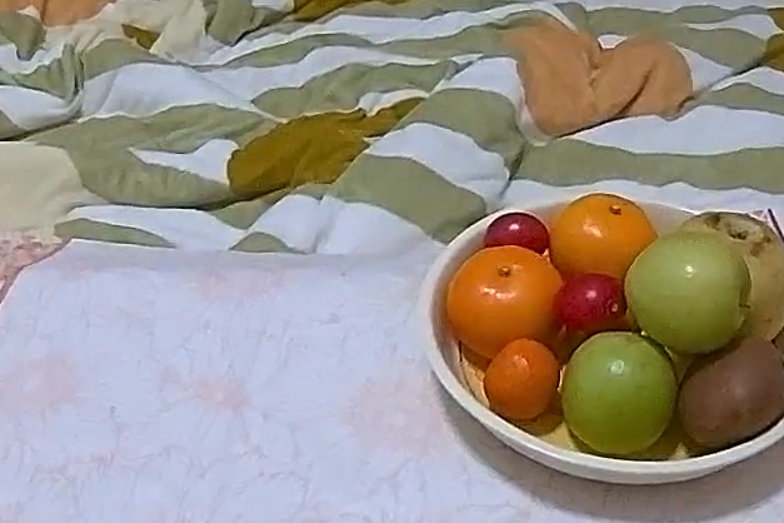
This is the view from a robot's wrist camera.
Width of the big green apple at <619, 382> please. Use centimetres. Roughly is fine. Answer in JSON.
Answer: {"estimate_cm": 5}
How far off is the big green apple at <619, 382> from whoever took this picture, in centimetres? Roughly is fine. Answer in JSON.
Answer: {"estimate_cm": 40}
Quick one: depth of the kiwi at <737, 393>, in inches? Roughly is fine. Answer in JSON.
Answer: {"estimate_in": 15}
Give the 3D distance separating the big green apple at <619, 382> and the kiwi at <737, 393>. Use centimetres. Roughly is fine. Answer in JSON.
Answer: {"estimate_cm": 5}
